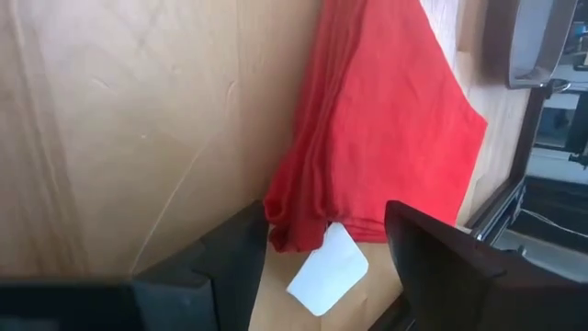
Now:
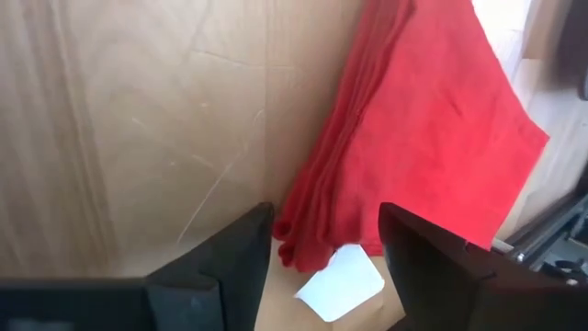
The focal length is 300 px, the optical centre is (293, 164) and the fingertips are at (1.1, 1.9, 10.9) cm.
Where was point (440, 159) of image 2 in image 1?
[404, 141]
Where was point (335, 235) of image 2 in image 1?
[332, 206]
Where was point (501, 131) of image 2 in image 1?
[450, 116]
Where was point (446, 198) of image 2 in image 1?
[412, 179]
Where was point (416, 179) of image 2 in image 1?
[387, 160]
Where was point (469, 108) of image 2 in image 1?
[422, 92]
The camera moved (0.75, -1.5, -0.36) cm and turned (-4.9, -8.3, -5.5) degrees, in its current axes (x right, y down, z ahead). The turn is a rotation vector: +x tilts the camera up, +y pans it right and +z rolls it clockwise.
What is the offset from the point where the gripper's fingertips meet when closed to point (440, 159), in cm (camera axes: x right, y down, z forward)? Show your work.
Match in image 1: (404, 141)
Lens distortion: small
Corrected for the turn = (404, 141) rotated by (4.9, 8.3, 5.5) degrees = (461, 126)
Disparity in y = 126 − 159 = -33 px
Pixels from centre = 126 − 164 = -38 px
Depth = (focal length × move down − pixels from centre × move ahead) ÷ disparity = (300 × (-1.5) − (-38) × (-0.36)) ÷ (-33) = (-450 − 13.68) ÷ (-33) = -463.68 ÷ (-33) = 14.1 cm
Right of the camera = (x − centre x) × depth ÷ focal length = (440 − 293) × 14.1 ÷ 300 = 6.9 cm
Down from the camera = (y − centre y) × depth ÷ focal length = (159 − 164) × 14.1 ÷ 300 = -0.2 cm
Offset = (right, down, depth) − fingertips = (6.9, -0.2, 14.1) − (1.1, 1.9, 10.9) = (5.8, -2.1, 3.2) cm
Between the fingers? no
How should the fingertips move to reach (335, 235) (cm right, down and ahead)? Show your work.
Match in image 1: (332, 206)
Lens distortion: small
Corrected for the turn = (332, 206) rotated by (4.9, 8.3, 5.5) degrees = (374, 187)
Disparity in y = 187 − 235 = -48 px
Pixels from centre = 187 − 164 = 23 px
Depth = (focal length × move down − pixels from centre × move ahead) ÷ disparity = (300 × (-1.5) − 23 × (-0.36)) ÷ (-48) = (-450 − (-8.28)) ÷ (-48) = -441.72 ÷ (-48) = 9.2 cm
Right of the camera = (x − centre x) × depth ÷ focal length = (335 − 293) × 9.2 ÷ 300 = 1.3 cm
Down from the camera = (y − centre y) × depth ÷ focal length = (235 − 164) × 9.2 ÷ 300 = 2.2 cm
Offset = (right, down, depth) − fingertips = (1.3, 2.2, 9.2) − (1.1, 1.9, 10.9) = (0.2, 0.3, -1.7) cm
Between the fingers? yes
